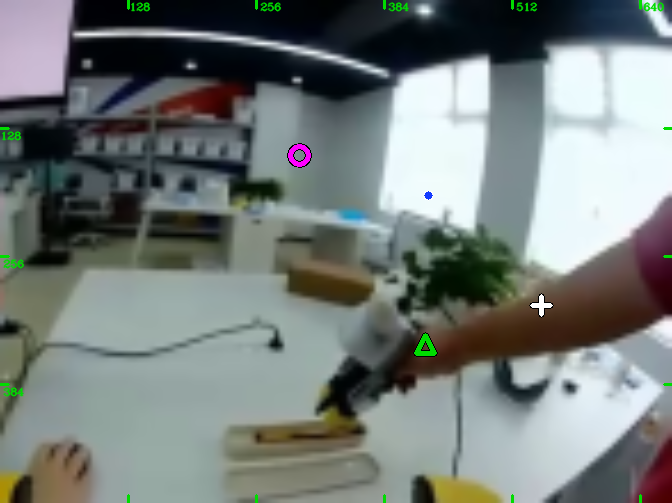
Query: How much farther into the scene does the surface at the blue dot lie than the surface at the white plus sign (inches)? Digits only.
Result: 150.0
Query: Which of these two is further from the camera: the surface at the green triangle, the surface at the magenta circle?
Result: surface at the magenta circle
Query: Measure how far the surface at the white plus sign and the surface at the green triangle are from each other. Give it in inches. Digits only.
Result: 5.7
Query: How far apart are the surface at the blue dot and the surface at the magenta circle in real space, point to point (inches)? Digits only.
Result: 114.1
